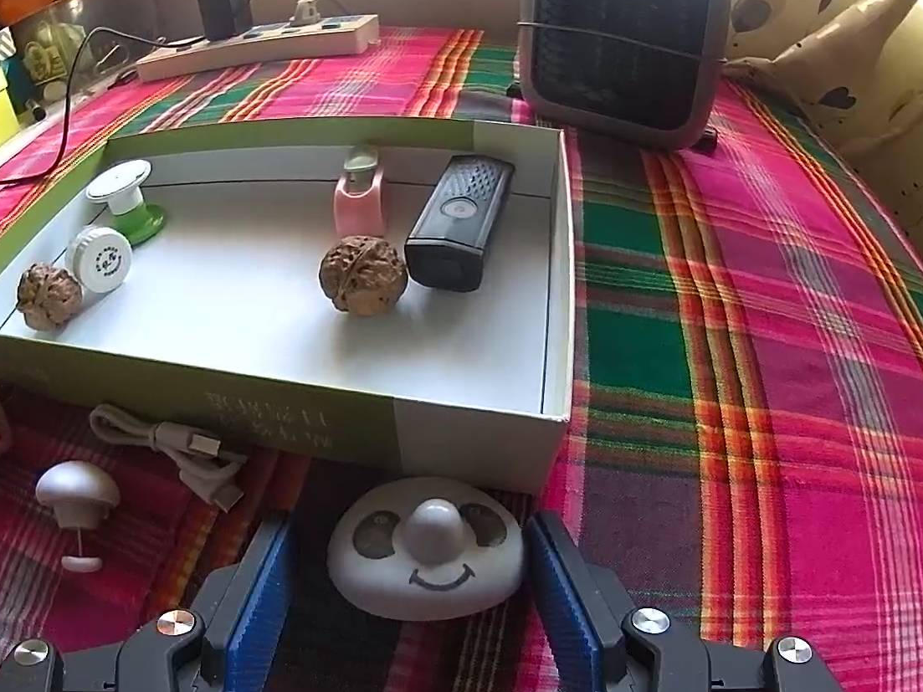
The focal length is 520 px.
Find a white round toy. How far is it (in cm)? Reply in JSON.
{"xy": [422, 546], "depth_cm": 10.2}
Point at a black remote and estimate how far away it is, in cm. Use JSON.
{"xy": [450, 237], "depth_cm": 16.1}
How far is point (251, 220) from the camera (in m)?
0.214
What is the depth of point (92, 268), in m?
0.178
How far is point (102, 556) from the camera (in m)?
0.125
